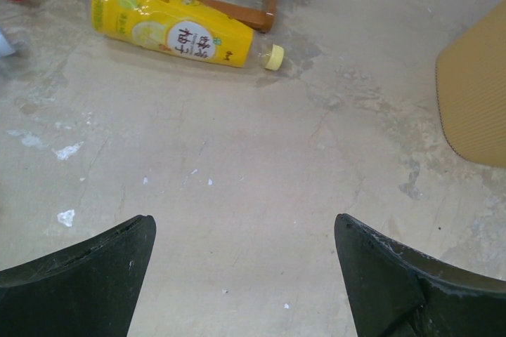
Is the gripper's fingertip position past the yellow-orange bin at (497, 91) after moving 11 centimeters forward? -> No.
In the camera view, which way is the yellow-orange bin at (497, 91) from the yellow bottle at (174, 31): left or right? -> Right.
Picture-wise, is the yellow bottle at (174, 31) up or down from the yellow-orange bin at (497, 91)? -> Up.
